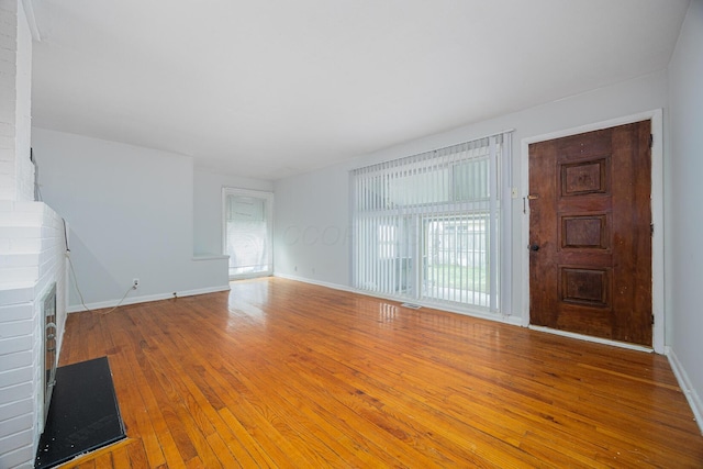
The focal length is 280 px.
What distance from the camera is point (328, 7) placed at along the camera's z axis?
182cm

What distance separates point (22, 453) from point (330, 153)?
4699mm

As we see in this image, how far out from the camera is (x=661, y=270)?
99.6 inches

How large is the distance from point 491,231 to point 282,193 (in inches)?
205

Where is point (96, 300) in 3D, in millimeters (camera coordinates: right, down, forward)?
(-3780, 976, 4195)

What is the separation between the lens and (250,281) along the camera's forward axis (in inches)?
263

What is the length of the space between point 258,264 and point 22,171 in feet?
18.7

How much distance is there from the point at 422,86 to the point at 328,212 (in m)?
3.53

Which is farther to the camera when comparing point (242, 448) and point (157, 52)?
point (157, 52)

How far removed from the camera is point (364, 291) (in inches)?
206

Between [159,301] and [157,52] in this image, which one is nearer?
[157,52]

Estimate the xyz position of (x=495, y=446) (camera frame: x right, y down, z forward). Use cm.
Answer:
(74, 108, 145)

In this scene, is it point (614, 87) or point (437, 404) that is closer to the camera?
point (437, 404)

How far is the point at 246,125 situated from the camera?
3812 millimetres

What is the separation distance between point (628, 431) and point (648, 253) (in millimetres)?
1826

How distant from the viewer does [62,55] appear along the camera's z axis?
2.31 metres

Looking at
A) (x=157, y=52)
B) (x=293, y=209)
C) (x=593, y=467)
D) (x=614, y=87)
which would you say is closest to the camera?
(x=593, y=467)

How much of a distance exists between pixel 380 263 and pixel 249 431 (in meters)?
3.55

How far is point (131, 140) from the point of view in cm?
432

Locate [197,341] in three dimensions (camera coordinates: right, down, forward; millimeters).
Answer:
(-1580, 1091, 2902)

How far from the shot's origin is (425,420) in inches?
65.2

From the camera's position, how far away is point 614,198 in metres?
2.77

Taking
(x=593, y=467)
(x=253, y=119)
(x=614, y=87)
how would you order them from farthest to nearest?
(x=253, y=119) → (x=614, y=87) → (x=593, y=467)
